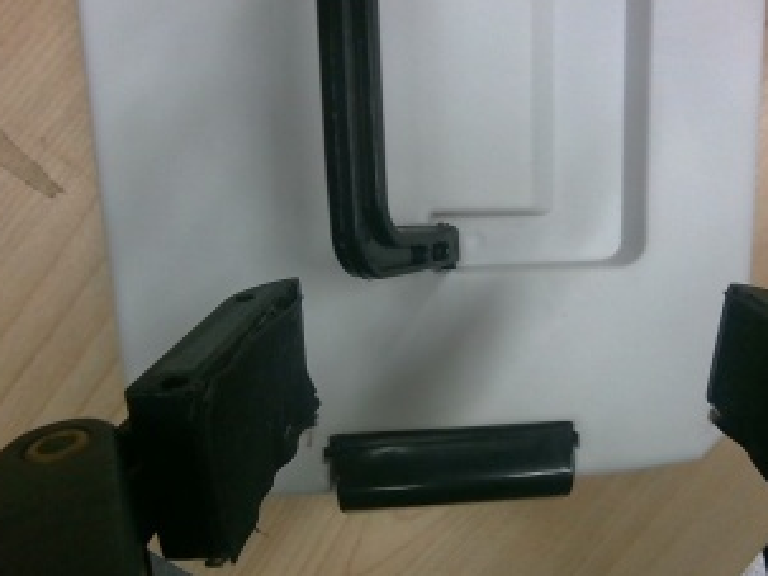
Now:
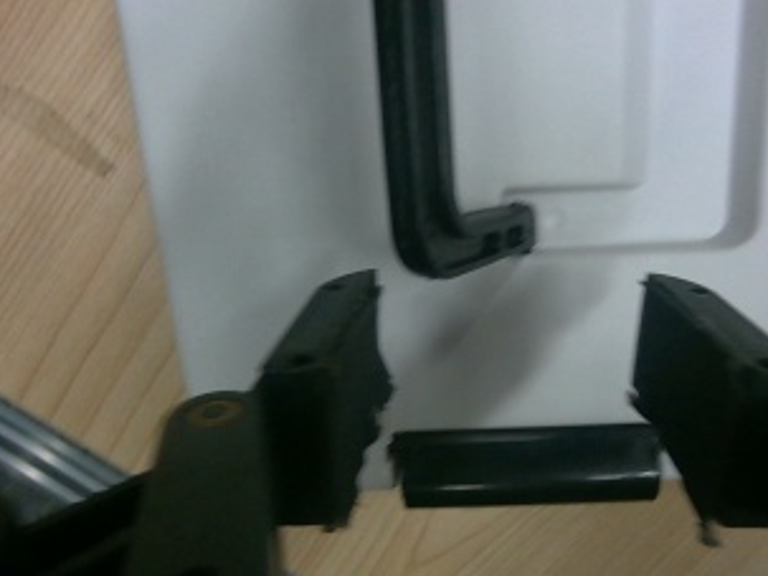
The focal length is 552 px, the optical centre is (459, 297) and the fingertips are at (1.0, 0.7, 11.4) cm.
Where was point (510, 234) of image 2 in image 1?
[436, 248]
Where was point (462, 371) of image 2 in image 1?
[396, 377]
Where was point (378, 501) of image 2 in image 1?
[315, 505]
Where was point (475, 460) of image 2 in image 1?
[406, 461]
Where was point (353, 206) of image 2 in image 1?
[297, 223]
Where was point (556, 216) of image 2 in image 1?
[477, 238]
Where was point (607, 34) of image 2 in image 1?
[516, 84]
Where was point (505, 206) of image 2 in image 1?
[432, 225]
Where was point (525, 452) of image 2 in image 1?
[453, 452]
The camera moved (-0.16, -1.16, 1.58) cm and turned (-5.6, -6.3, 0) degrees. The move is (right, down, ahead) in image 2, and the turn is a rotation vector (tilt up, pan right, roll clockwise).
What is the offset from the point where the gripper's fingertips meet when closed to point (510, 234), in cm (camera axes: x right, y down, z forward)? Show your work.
Same point in image 1: (436, 248)
Lens distortion: small
Without the rotation = (436, 248) rotated by (5.6, 6.3, 0) degrees = (497, 193)
Disparity in y = 193 − 234 = -41 px
Pixels from centre = 193 − 297 = -104 px
Depth = (focal length × move down − pixels from centre × move ahead) / disparity = (552 × (-1.16) − (-104) × 1.58) / (-41) = (-640.32 − (-164.32)) / (-41) = -476 / (-41) = 11.6 cm
Right of the camera = (x − centre x) × depth / focal length = (510 − 459) × 11.6 / 552 = 1.1 cm
Down from the camera = (y − centre y) × depth / focal length = (234 − 297) × 11.6 / 552 = -1.3 cm
Offset = (right, down, depth) − fingertips = (1.1, -1.3, 11.6) − (1.0, 0.7, 11.4) = (0.1, -2.0, 0.2) cm
If I closed now, would that point be between the fingertips? no
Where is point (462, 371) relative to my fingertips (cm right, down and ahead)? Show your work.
Same point in image 1: (396, 377)
Lens distortion: small
Without the rotation = (396, 377) rotated by (5.6, 6.3, 0) degrees = (457, 322)
Disparity in y = 322 − 371 = -49 px
Pixels from centre = 322 − 297 = 25 px
Depth = (focal length × move down − pixels from centre × move ahead) / disparity = (552 × (-1.16) − 25 × 1.58) / (-49) = (-640.32 − 39.5) / (-49) = -679.82 / (-49) = 13.9 cm
Right of the camera = (x − centre x) × depth / focal length = (462 − 459) × 13.9 / 552 = 0.1 cm
Down from the camera = (y − centre y) × depth / focal length = (371 − 297) × 13.9 / 552 = 1.9 cm
Offset = (right, down, depth) − fingertips = (0.1, 1.9, 13.9) − (1.0, 0.7, 11.4) = (-0.9, 1.2, 2.5) cm
If I closed now, would that point be between the fingertips? no
